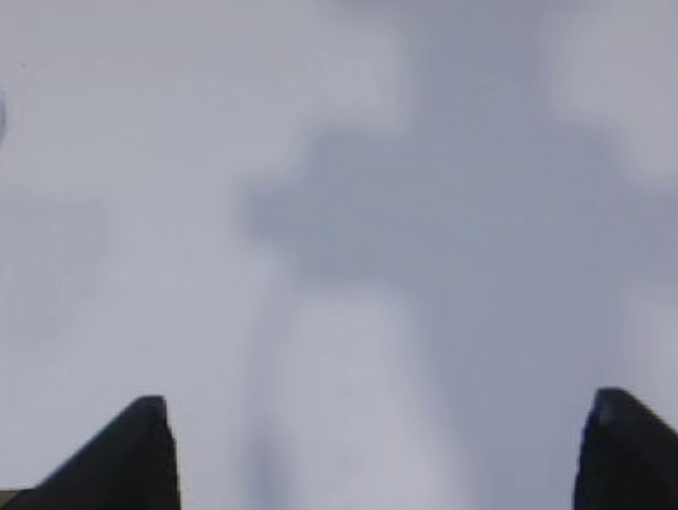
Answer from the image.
Operator: Can you see whether the point at <661, 453> or the point at <607, 109> is farther from the camera?
A) the point at <607, 109>
B) the point at <661, 453>
Robot: A
Operator: How far from the camera would you say the point at <372, 30> is?
A) 20.9 centimetres
B) 13.0 centimetres
C) 54.1 centimetres
D) 33.6 centimetres
Robot: D
Operator: Which lies at a shorter distance from the camera: the point at <398, 255> or the point at <640, 465>?
A) the point at <398, 255>
B) the point at <640, 465>
Robot: B
Operator: What distance is the point at <163, 370> from the camera at?
A) 34.1 centimetres
B) 23.9 centimetres
C) 48.7 centimetres
Robot: A
Operator: Tell me the distance from the viewpoint to the point at <333, 437>.
A) 66.2 centimetres
B) 33.1 centimetres
Robot: B
